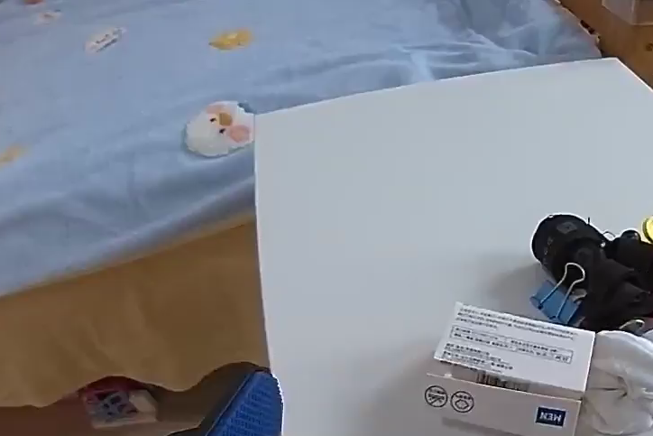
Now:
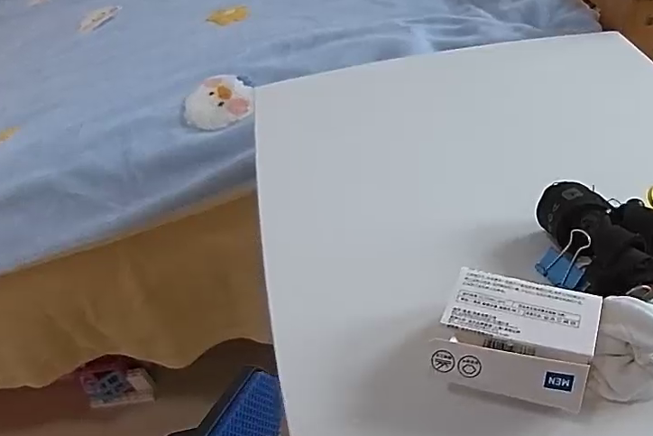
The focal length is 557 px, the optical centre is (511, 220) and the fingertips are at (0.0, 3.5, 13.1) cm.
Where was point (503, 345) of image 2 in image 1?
[496, 381]
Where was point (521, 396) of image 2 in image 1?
[514, 431]
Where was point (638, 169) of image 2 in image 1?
[636, 199]
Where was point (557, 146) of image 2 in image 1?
[554, 177]
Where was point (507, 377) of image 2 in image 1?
[499, 412]
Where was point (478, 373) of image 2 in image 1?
[471, 408]
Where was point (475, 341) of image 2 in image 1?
[468, 377]
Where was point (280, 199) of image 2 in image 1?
[279, 230]
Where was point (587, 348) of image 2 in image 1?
[579, 384]
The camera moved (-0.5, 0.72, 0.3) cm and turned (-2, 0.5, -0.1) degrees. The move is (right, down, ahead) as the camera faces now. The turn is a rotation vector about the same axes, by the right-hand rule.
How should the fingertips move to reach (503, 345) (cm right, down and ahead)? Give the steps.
Same point in image 1: (496, 381)
Lens distortion: too large to triangulate
Estimated depth: about 22.4 cm
Right of the camera = (x - centre x) * depth / focal length = (503 - 511) * 22.4 / 557 = -0.3 cm
Down from the camera = (y - centre y) * depth / focal length = (345 - 220) * 22.4 / 557 = 5.0 cm
Offset = (right, down, depth) - fingertips = (-0.3, 5.0, 22.4) - (0.0, 3.5, 13.1) = (-0.3, 1.5, 9.3) cm
Is that point where the fingertips would close? no
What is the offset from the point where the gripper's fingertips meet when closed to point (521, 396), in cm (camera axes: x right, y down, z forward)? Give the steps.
Same point in image 1: (514, 431)
Lens distortion: too large to triangulate
Estimated depth: about 22.2 cm
Right of the camera: about 0.4 cm
Down from the camera: about 7.3 cm
Offset = (right, down, depth) - fingertips = (0.4, 7.3, 22.2) - (0.0, 3.5, 13.1) = (0.4, 3.8, 9.1) cm
Is that point where the fingertips would close? no
